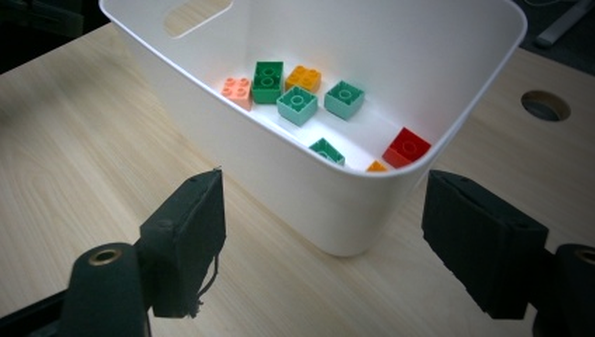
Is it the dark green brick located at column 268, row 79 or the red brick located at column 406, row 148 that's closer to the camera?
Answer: the red brick
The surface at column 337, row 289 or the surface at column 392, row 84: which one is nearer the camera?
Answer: the surface at column 337, row 289
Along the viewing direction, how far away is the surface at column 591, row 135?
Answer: roughly 31.7 centimeters
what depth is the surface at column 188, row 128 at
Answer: roughly 27.1 centimeters
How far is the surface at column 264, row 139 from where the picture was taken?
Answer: roughly 15.9 centimeters
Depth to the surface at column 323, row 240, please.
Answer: roughly 22.9 centimeters
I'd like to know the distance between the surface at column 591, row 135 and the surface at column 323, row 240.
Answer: roughly 31.4 centimeters
